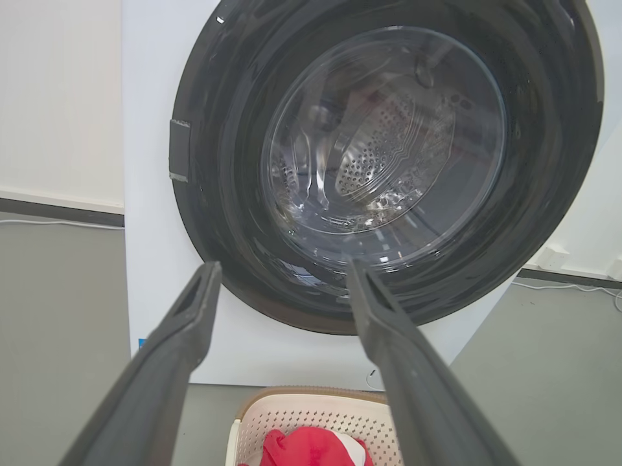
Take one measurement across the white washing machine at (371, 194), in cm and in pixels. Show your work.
True size: about 54.2 cm
Opposite edges: (126, 194), (575, 194)
Size in the image = 575 - 126 = 449 px
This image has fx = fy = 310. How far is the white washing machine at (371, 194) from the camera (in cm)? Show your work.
Distance = focal length * true size / size in the image = 310 * 54.2 / 449 = 37.4 cm
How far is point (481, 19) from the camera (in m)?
0.296
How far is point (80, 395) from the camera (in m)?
0.530
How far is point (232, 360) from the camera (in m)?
0.531
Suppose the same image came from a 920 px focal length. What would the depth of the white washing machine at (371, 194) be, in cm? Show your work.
Distance = focal length * true size / size in the image = 920 * 54.2 / 449 = 111.1 cm
